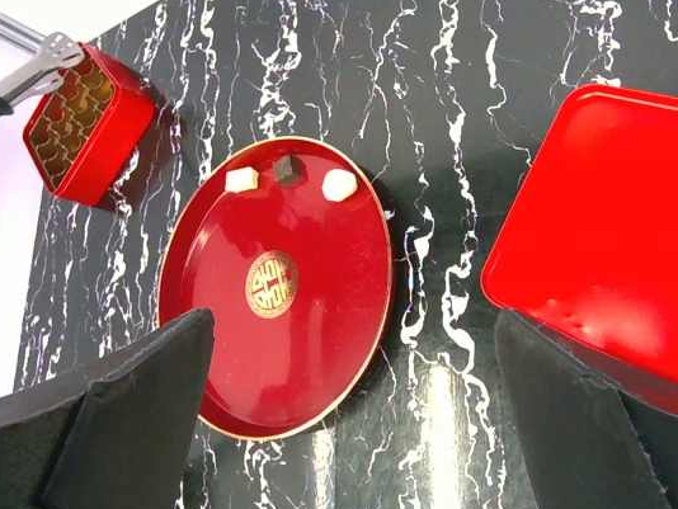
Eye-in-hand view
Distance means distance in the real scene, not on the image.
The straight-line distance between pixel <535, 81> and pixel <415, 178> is 12.8cm.
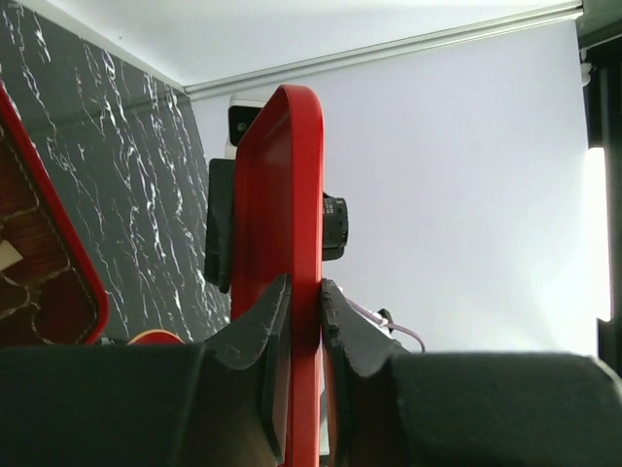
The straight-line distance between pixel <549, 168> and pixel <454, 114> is 28.6cm.
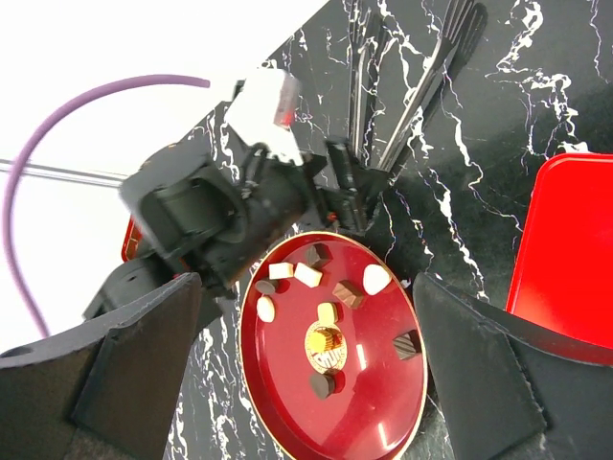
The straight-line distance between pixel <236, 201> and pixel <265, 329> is 33.3cm.
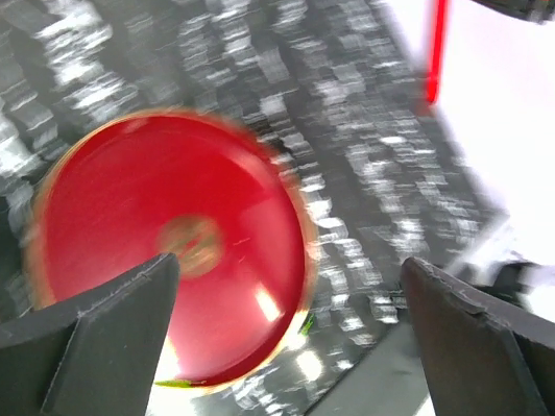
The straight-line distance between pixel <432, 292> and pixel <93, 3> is 50.6cm.
